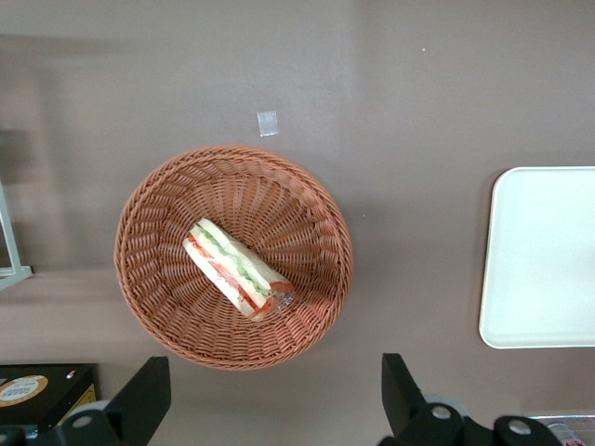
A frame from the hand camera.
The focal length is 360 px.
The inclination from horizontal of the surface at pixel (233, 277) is 39 degrees.
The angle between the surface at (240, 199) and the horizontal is 5 degrees.
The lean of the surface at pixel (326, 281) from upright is 29 degrees.
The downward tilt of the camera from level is 79 degrees.
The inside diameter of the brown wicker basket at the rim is 27.6 centimetres.
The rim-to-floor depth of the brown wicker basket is 4.5 centimetres.
